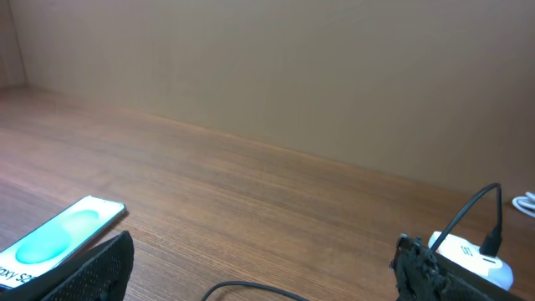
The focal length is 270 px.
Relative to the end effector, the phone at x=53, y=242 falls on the left.
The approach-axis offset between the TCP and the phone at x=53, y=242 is 0.162 m.
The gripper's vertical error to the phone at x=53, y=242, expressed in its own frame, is 0.153 m down.
